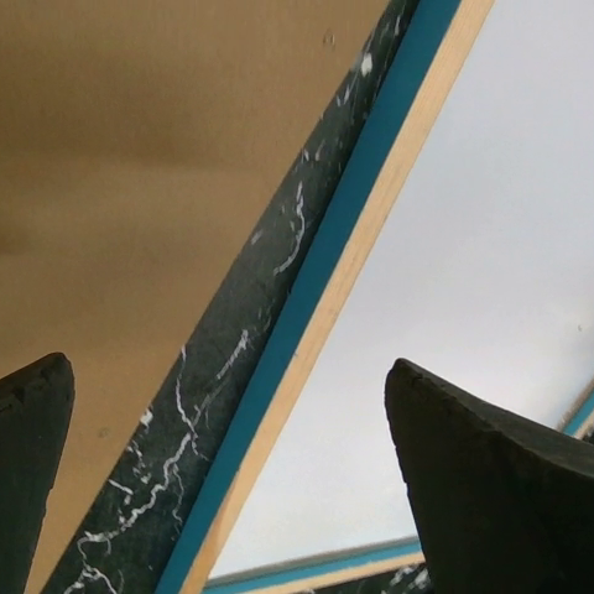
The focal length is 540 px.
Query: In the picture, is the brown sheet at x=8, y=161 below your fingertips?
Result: No.
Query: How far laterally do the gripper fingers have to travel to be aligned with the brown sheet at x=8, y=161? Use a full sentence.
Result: I need to move sideways to line up with the brown sheet, and the move is 6.6 centimetres to the left.
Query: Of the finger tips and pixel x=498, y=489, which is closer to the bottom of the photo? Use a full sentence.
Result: Pixel x=498, y=489 is closer to the bottom edge than the finger tips.
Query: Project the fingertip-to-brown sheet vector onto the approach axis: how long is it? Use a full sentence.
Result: Along the gripper's pointing direction, the brown sheet lies ahead of the fingertips by 5.2 centimetres.
